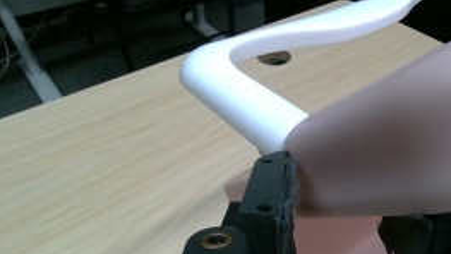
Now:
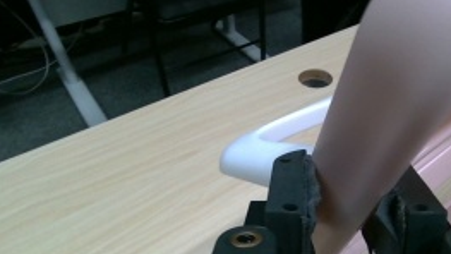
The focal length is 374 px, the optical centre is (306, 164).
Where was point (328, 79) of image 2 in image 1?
[287, 58]
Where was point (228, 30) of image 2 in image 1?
[198, 21]
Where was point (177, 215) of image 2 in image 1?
[132, 183]
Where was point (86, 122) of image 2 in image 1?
hidden
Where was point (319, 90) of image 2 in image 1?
[278, 67]
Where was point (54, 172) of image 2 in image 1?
[5, 146]
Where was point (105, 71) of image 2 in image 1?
[70, 63]
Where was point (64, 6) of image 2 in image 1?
out of view
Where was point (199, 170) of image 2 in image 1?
[156, 142]
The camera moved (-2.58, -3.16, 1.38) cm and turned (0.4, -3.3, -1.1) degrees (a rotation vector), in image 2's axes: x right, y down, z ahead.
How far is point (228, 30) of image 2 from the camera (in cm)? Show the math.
In image 1: (198, 21)
Lens distortion: small
With the camera's turn undone = (198, 21) rotated by (-0.4, 3.3, 1.1) degrees = (224, 24)
Shift in y = 24 − 30 = -6 px, too small to triangulate
Depth ≈ 180.7 cm
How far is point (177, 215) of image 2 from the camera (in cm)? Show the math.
In image 1: (132, 183)
Lens distortion: small
With the camera's turn undone = (132, 183) rotated by (-0.4, 3.3, 1.1) degrees = (157, 182)
Shift in y = 182 − 215 = -33 px
Pixels from centre = 182 − 164 = 18 px
Depth = (focal length × move down − pixels from centre × move ahead) ÷ shift = (374 × (-3.16) − 18 × 1.38) ÷ (-33) = (-1181.84 − 24.84) ÷ (-33) = -1206.68 ÷ (-33) = 36.6 cm
